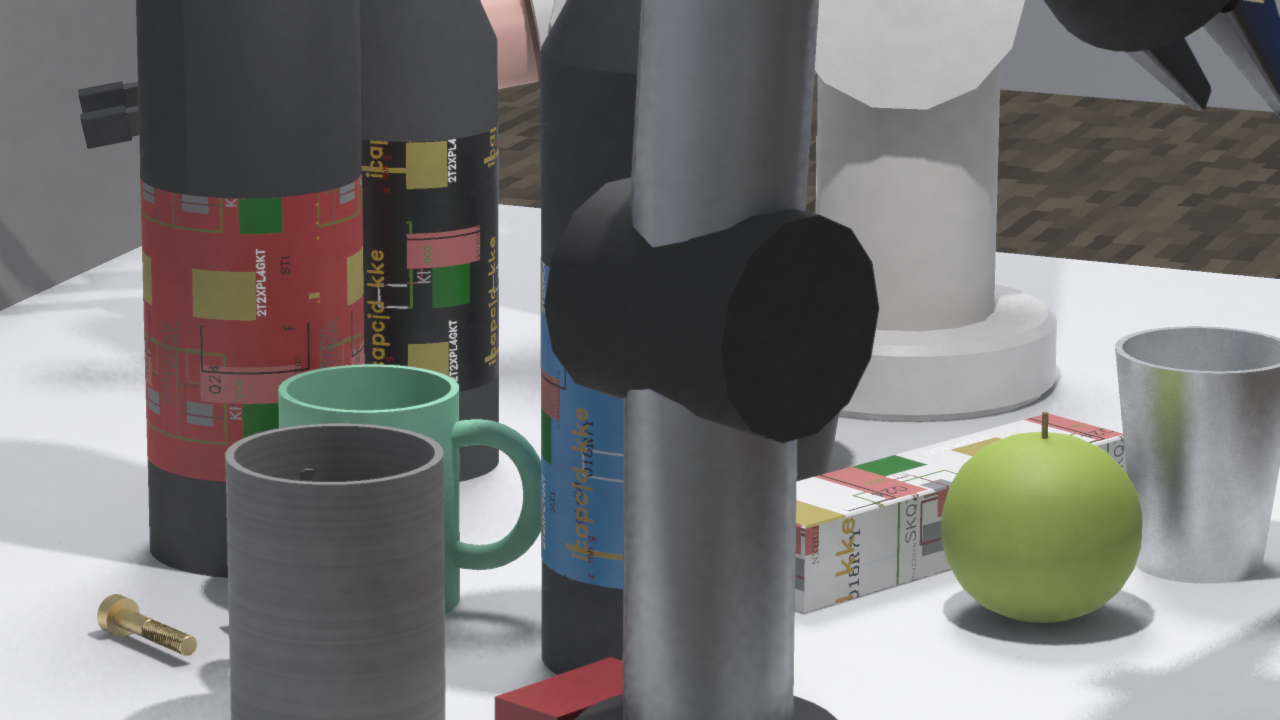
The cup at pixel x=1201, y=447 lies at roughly 5.7 feet from the camera.
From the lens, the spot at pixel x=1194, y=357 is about 5.9 feet away.
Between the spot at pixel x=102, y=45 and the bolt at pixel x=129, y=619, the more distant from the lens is the spot at pixel x=102, y=45.
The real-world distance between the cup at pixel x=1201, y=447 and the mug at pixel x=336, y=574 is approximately 1.3 feet.
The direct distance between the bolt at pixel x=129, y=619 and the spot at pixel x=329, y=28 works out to 0.8 feet.
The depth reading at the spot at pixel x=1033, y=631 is 5.6 feet.
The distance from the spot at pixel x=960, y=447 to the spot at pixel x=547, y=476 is 0.8 feet.
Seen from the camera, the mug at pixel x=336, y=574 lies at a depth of 5.0 feet.
